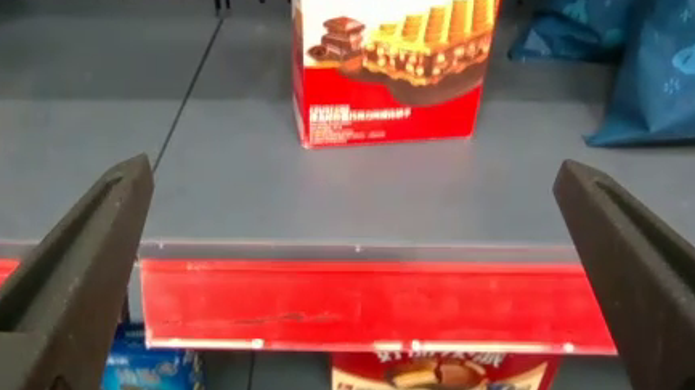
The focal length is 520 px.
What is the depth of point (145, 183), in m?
0.11
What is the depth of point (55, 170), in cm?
31.3
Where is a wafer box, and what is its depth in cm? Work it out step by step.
Location: (402, 13)
Edge pixels: (294, 25), (495, 25)
Size in the image = 495 - 294 = 201 px
True size ≈ 11.4 cm
Depth = focal length · true size / size in the image = 520 · 11.4 / 201 = 29.5 cm
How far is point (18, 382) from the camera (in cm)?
6.5
